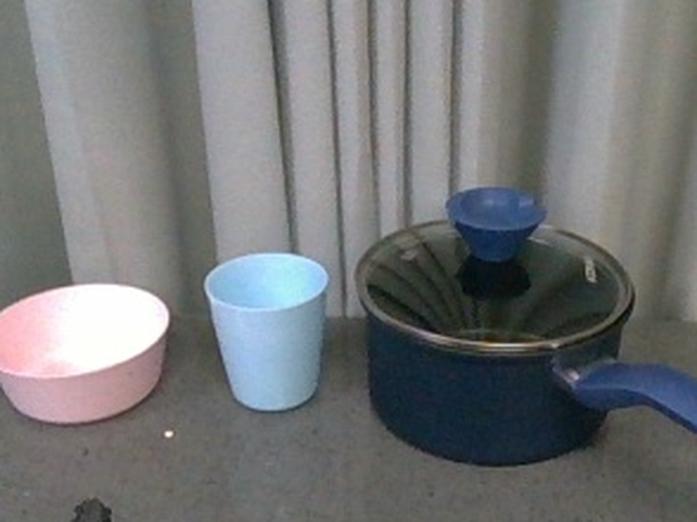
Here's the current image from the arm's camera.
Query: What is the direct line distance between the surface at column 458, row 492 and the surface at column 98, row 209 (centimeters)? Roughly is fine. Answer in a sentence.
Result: The real-world distance between the surface at column 458, row 492 and the surface at column 98, row 209 is approximately 33 cm.
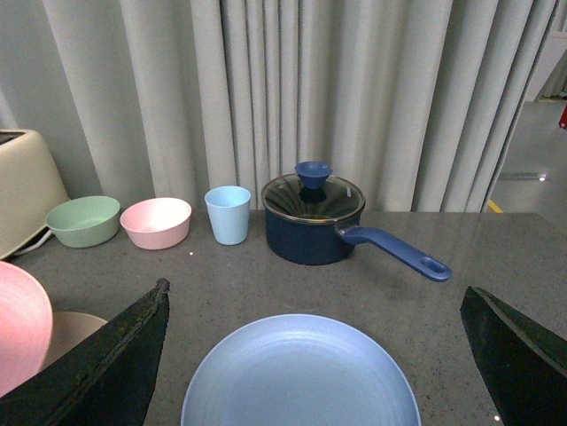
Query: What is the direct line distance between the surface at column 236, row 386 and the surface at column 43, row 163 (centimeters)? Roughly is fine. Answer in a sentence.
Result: The real-world distance between the surface at column 236, row 386 and the surface at column 43, row 163 is approximately 52 cm.
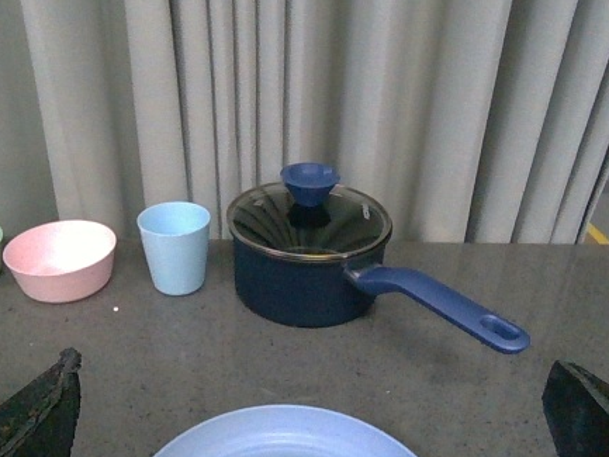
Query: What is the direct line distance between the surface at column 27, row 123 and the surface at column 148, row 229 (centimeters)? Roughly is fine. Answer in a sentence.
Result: The real-world distance between the surface at column 27, row 123 and the surface at column 148, row 229 is approximately 21 cm.
